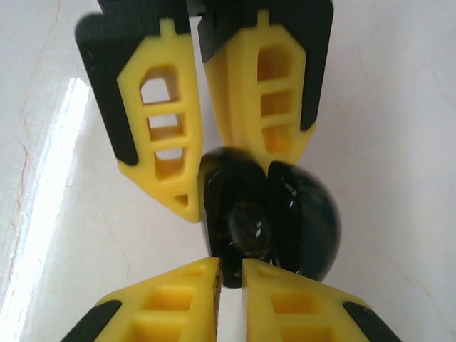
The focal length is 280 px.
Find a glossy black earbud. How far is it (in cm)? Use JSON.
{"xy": [245, 226], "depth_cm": 7.8}
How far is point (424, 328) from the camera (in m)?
0.206
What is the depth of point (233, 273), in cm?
9.0
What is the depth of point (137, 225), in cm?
18.2
